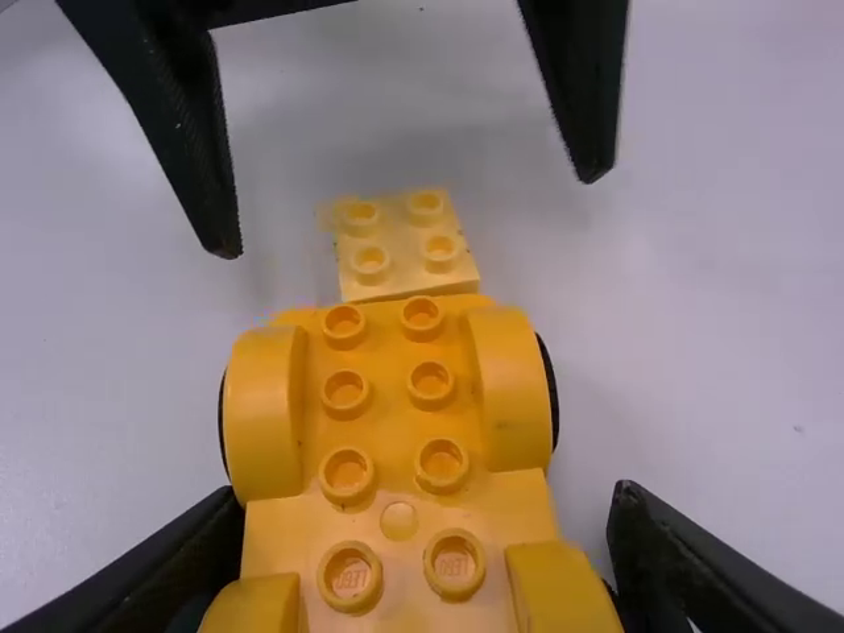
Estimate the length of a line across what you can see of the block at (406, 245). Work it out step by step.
Actual size ≈ 3.1 cm
Edge pixels: (336, 253), (464, 239)
Size in the image = √((464 - 336)² + (253 - 239)²) = 129 px
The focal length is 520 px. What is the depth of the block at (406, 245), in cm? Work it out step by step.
Distance from the camera = focal length × actual size / size in the image = 520 × 3.1 / 129 = 12.5 cm
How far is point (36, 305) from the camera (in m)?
0.14
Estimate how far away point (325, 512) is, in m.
0.08
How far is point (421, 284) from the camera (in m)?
0.12
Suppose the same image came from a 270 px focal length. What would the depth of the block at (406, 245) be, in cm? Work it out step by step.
Distance from the camera = focal length × actual size / size in the image = 270 × 3.1 / 129 = 6.5 cm
